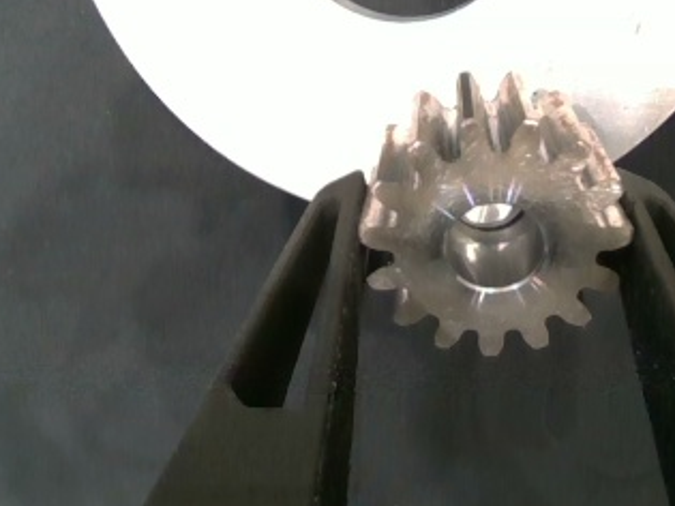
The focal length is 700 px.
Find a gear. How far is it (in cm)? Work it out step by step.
Position in the image: (491, 241)
Edges: (372, 178), (601, 250)
Size in pixels = sqrt((601 - 372)^2 + (250 - 178)^2) = 240 px
Real size ≈ 3.6 cm
Distance = focal length * real size / size in pixels = 700 * 3.6 / 240 = 10.5 cm
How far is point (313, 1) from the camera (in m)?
0.141
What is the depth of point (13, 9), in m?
0.156
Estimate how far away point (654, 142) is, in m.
0.148
